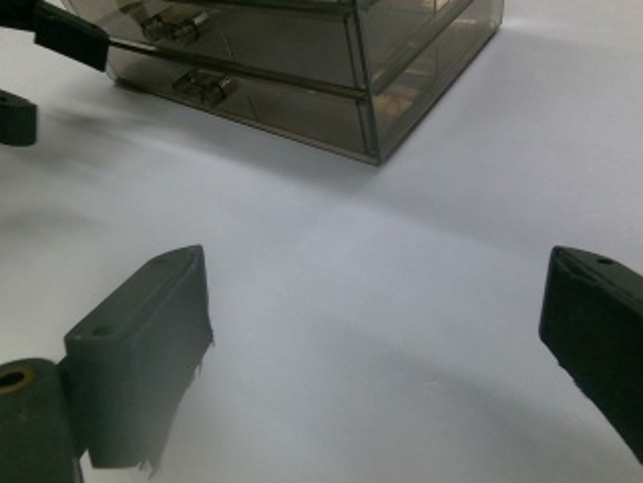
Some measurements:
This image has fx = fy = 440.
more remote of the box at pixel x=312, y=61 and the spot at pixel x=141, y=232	The spot at pixel x=141, y=232.
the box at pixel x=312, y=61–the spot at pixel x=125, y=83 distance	7 in.
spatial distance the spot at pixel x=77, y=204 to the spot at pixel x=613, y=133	10 in.
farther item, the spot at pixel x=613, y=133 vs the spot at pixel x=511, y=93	The spot at pixel x=511, y=93.
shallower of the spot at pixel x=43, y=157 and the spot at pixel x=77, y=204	The spot at pixel x=77, y=204.
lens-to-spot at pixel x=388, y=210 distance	7 in.
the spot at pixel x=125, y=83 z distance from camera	12 in.
